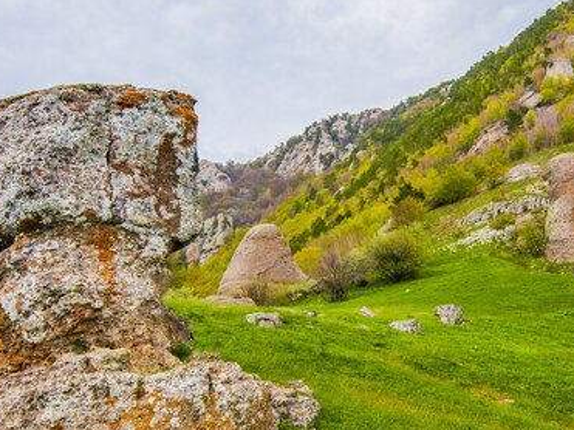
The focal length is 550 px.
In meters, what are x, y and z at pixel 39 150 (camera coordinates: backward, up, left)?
(-13.26, 1.40, 5.44)

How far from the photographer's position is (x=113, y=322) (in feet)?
40.5

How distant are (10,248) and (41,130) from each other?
2780 millimetres

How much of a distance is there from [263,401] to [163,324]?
3.76 meters

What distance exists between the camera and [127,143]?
14074 mm

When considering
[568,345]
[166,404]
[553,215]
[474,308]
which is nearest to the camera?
[166,404]

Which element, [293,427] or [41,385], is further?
[293,427]

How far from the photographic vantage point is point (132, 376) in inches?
408

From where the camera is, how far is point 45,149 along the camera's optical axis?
1327 centimetres

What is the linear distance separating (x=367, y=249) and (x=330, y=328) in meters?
33.1

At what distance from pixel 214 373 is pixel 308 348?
10.5m

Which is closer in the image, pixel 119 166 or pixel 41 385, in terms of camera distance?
pixel 41 385

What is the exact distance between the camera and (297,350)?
2067 centimetres

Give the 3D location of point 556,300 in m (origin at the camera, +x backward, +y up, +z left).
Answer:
(-37.28, -6.21, -19.45)

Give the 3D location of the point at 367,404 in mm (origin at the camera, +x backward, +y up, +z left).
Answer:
(-15441, -5483, -2323)

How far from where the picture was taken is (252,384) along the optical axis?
10744 millimetres

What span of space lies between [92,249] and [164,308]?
2.28 metres

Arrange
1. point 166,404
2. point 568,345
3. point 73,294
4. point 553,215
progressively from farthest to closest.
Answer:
point 553,215, point 568,345, point 73,294, point 166,404

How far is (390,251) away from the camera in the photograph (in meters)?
53.7

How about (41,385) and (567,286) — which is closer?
(41,385)

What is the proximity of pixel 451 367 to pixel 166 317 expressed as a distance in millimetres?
11690

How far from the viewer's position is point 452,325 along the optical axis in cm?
2933

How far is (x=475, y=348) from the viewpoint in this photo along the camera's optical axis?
22982 mm
